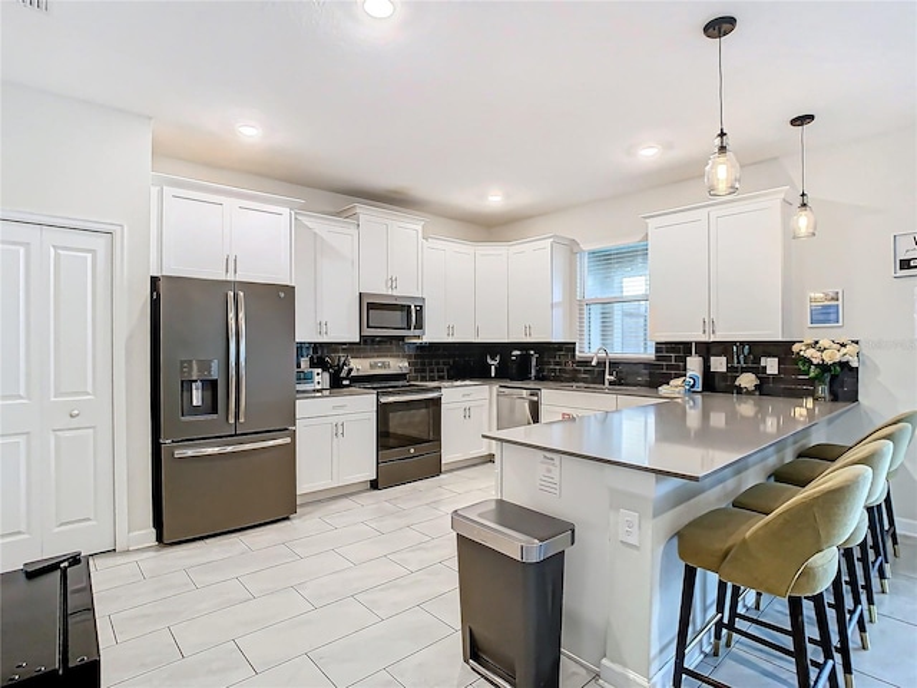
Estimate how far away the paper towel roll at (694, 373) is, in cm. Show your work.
Opposite edges: (695, 354), (695, 392)
True span ≈ 32.7 cm
Span in the image = 392 - 354 = 38 px
Focal length ≈ 500 px
Depth = focal length * true span / span in the image = 500 * 32.7 / 38 = 430.3 cm
